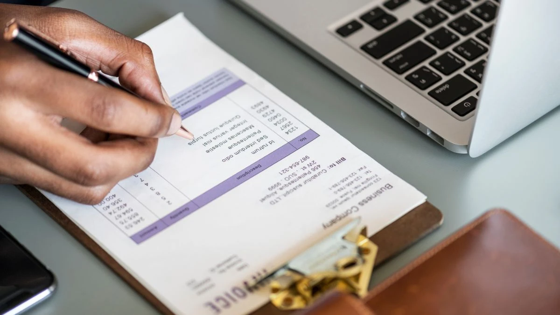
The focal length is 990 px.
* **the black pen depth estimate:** 65.6 cm
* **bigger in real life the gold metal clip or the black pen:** the black pen
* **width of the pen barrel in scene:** 1.1 cm
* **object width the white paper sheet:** 20.9 cm
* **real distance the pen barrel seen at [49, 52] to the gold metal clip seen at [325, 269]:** 22.9 cm
